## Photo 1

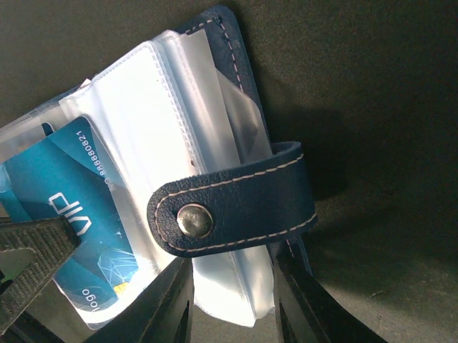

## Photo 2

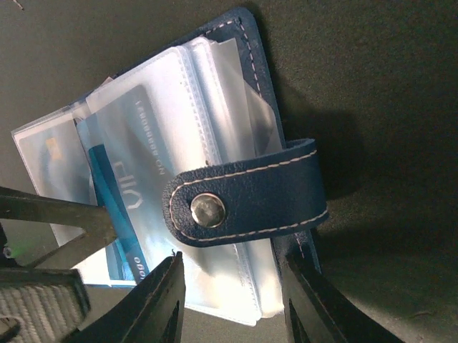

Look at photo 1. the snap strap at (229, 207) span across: 21 millimetres
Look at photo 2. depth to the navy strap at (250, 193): 71 millimetres
